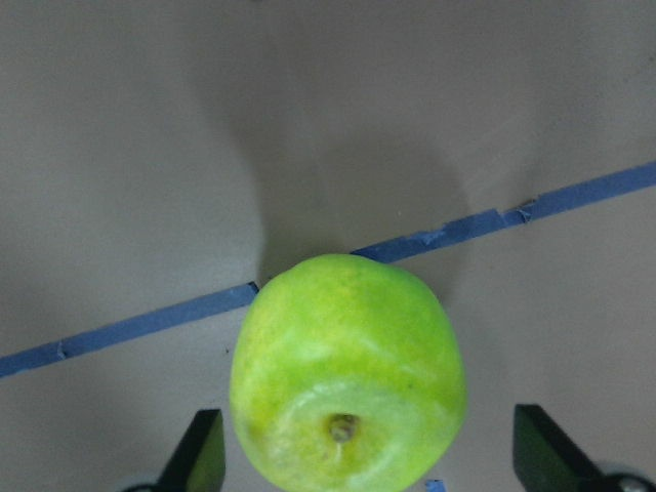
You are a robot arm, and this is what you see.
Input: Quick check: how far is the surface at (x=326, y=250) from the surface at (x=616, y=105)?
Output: Estimated: 11.6 centimetres.
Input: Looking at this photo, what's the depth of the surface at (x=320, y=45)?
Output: Maybe 15.6 centimetres.
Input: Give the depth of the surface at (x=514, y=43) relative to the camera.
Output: That's 15.7 centimetres.
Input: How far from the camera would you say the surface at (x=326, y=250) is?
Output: Its depth is about 18.8 centimetres.
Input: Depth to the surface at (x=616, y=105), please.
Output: Somewhere near 16.6 centimetres.
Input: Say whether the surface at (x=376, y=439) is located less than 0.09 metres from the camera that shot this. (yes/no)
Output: no
